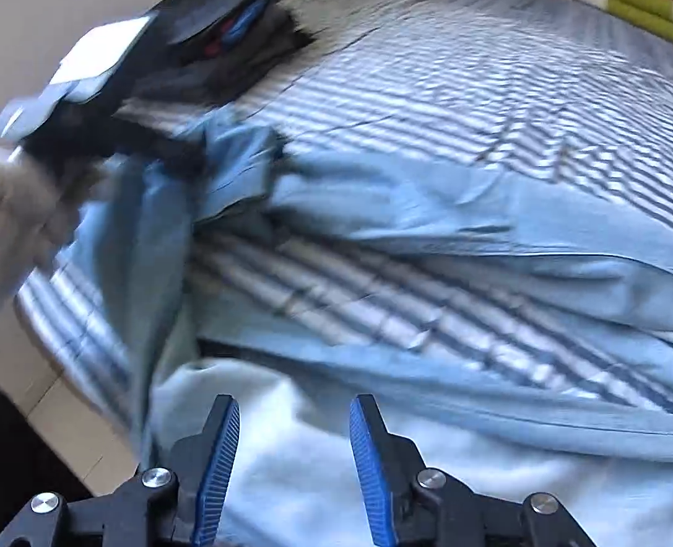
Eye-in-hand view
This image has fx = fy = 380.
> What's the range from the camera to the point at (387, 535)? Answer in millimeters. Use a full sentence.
The distance between the lens and the point at (387, 535) is 64 mm.
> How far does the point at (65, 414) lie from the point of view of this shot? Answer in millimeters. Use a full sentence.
From the lens, the point at (65, 414) is about 715 mm away.
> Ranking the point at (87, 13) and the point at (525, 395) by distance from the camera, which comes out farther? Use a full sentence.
Comparing how far the point at (87, 13) and the point at (525, 395) are from the camera, the farther is the point at (87, 13).
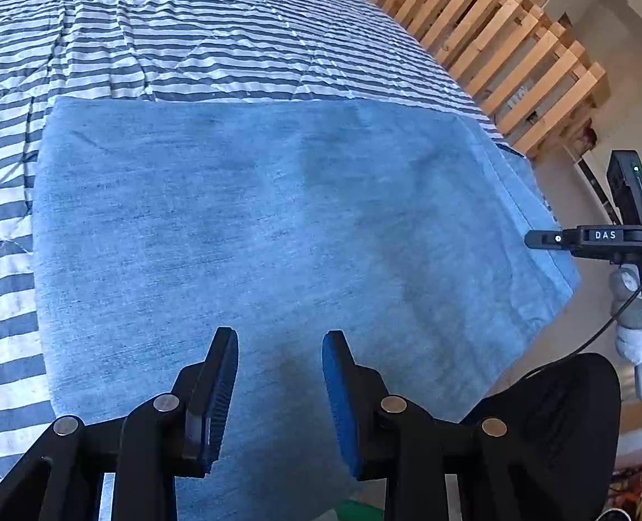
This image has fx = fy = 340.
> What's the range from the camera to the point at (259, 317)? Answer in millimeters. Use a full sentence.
The distance between the lens and the point at (259, 317) is 166 mm.
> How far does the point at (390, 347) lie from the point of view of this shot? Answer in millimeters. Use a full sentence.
From the lens, the point at (390, 347) is about 191 mm away.
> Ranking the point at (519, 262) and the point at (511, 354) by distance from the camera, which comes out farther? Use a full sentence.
Comparing how far the point at (519, 262) and the point at (511, 354) are from the camera, the farther is the point at (519, 262).
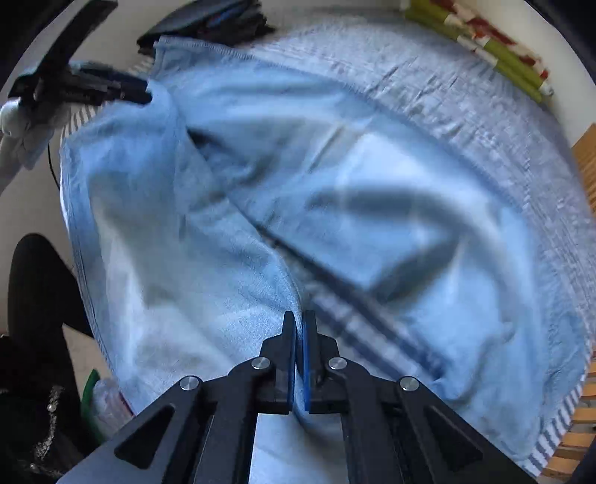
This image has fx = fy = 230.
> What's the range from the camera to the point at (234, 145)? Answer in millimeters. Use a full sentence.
The distance between the lens and the point at (234, 145) is 207 mm.
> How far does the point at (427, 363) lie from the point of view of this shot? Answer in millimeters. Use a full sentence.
From the lens, the point at (427, 363) is about 142 mm away.
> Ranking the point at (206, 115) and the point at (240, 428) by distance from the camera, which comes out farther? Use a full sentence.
Comparing how far the point at (206, 115) and the point at (240, 428) are from the camera, the farther is the point at (206, 115).
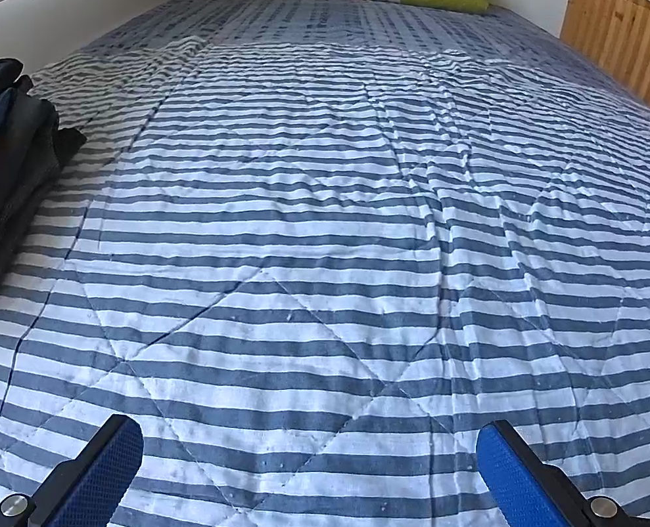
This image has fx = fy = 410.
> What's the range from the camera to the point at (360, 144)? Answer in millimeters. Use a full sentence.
The distance between the lens and the point at (360, 144) is 370 mm.
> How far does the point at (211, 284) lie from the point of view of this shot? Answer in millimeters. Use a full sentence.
From the lens, the point at (211, 284) is about 247 mm away.
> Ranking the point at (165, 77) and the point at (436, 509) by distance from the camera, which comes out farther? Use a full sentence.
Comparing how far the point at (165, 77) and the point at (436, 509) are from the camera, the farther is the point at (165, 77).
